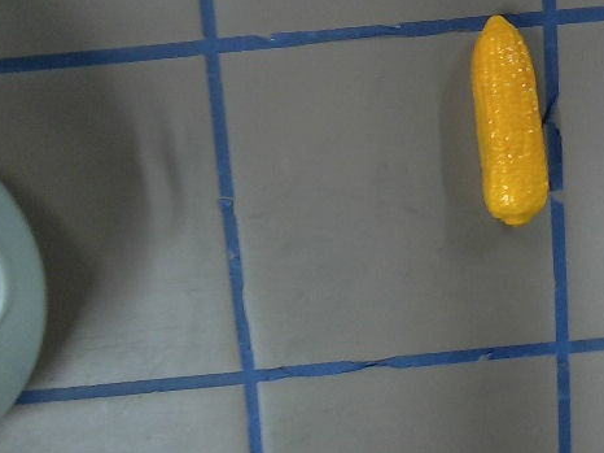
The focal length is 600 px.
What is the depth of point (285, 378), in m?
0.449
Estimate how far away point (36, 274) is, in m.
0.387
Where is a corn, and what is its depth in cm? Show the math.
Pixel: (508, 121)
Endpoints: (497, 15), (520, 224)
Apparent size = sqrt((520 - 497)^2 + (224 - 15)^2) = 210 px
Actual size ≈ 13.8 cm
Depth = focal length * actual size / apparent size = 600 * 13.8 / 210 = 39.4 cm
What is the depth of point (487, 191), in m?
0.404
